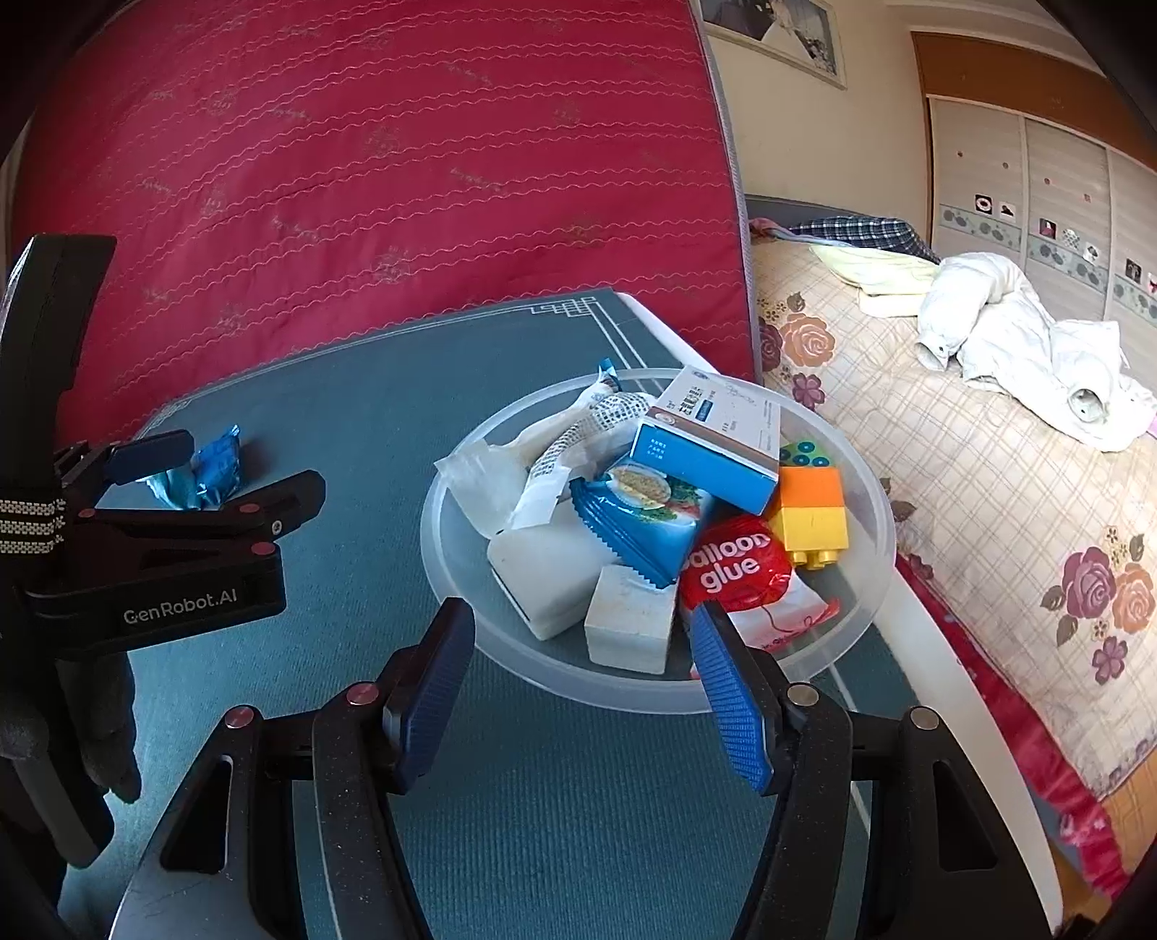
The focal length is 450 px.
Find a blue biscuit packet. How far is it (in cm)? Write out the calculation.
Pixel: (649, 517)
Edge pixels: (570, 486), (692, 544)
Size in pixels = sqrt((692 - 570)^2 + (544 - 486)^2) = 135 px
True size ≈ 5.4 cm
Distance from the camera = focal length * true size / size in pixels = 450 * 5.4 / 135 = 18.0 cm
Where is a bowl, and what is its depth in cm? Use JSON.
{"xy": [455, 562], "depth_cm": 18.0}
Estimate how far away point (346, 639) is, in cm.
18.5
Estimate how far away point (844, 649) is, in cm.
12.8
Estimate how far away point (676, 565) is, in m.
0.157
